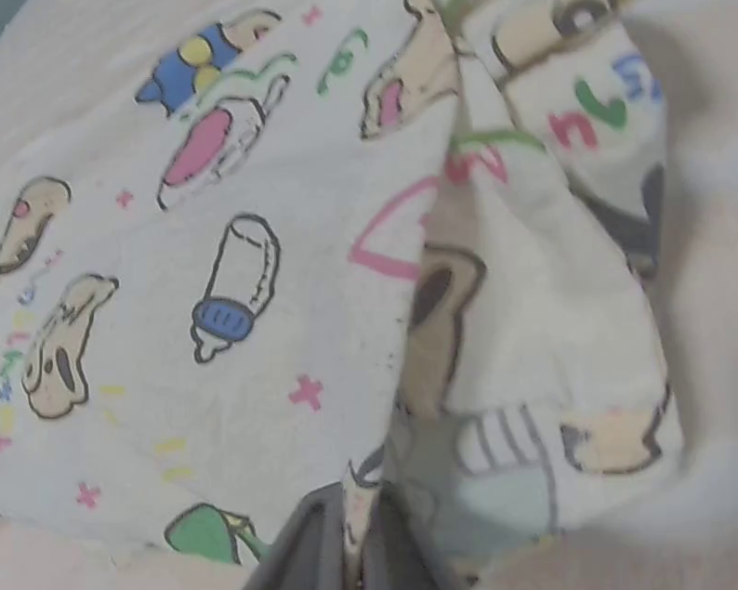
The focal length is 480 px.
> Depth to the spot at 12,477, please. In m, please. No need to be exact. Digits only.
0.13
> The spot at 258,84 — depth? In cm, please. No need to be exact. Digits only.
14
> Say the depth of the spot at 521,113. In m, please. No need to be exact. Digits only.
0.09
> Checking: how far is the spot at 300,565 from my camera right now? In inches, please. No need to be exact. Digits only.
3
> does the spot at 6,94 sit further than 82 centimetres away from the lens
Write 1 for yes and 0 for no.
0
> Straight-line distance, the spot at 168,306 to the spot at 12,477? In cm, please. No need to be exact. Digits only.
8
